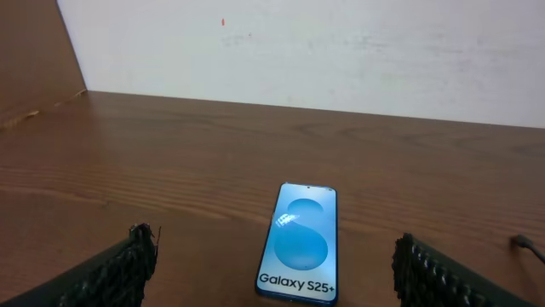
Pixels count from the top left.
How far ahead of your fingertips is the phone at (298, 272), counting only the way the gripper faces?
4.4 in

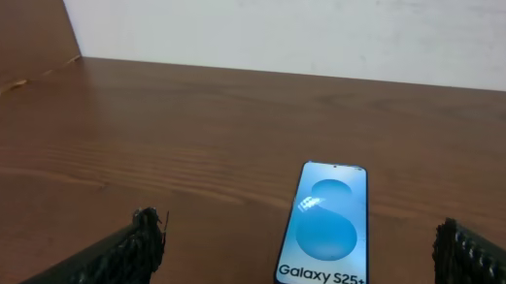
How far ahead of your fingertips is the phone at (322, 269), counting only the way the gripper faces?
4.2 in

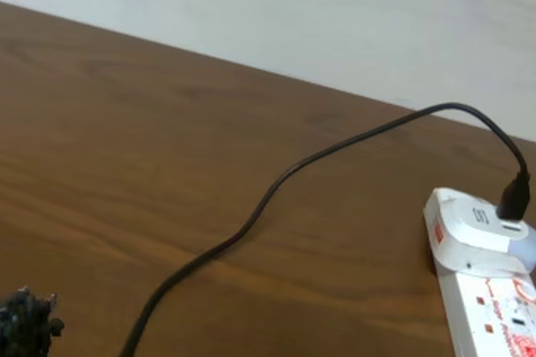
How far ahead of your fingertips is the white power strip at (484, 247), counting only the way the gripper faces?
7.9 in

